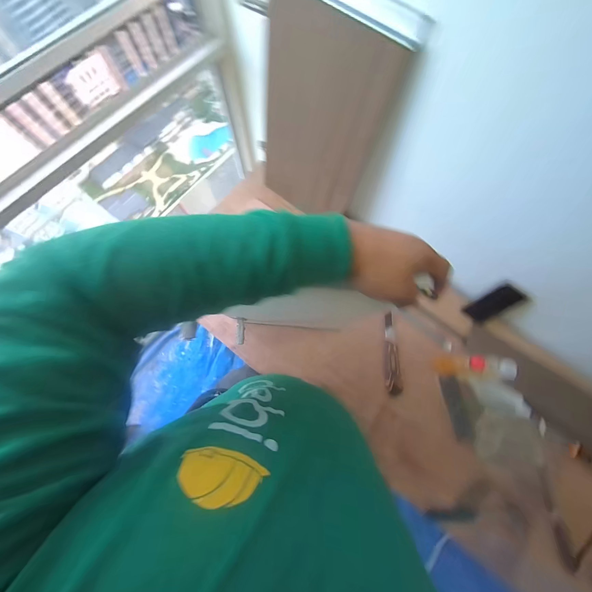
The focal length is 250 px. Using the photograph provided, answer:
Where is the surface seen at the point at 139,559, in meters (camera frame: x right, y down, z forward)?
(-0.077, 0.131, 0.126)

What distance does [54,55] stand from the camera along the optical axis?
0.632m

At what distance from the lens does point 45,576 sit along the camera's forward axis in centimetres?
11.1

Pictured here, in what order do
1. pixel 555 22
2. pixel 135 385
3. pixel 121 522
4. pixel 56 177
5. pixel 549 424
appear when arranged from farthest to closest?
1. pixel 135 385
2. pixel 549 424
3. pixel 56 177
4. pixel 555 22
5. pixel 121 522

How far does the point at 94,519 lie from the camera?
0.136 metres

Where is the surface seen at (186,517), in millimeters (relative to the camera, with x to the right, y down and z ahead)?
(-64, 129, 148)

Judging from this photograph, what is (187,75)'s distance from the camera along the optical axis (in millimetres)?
718

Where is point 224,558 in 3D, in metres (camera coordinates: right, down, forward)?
(-0.039, 0.143, 0.138)

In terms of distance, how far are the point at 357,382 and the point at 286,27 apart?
0.873 metres

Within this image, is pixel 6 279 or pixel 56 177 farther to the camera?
pixel 56 177

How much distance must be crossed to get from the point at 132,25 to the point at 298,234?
3.576 feet

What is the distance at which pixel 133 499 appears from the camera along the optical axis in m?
0.148

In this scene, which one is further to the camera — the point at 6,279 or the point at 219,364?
the point at 219,364

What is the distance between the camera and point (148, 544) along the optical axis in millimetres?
131

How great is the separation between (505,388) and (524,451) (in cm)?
16.1

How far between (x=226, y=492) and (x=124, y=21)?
1.195m

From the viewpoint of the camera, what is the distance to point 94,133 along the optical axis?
64.5cm

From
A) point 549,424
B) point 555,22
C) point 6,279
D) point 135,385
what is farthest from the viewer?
point 135,385

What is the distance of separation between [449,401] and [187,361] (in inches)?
49.32

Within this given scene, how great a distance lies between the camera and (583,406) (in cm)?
63.7

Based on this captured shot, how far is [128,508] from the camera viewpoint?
0.469ft

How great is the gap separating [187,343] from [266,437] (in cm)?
133.0

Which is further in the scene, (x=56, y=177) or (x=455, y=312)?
(x=455, y=312)
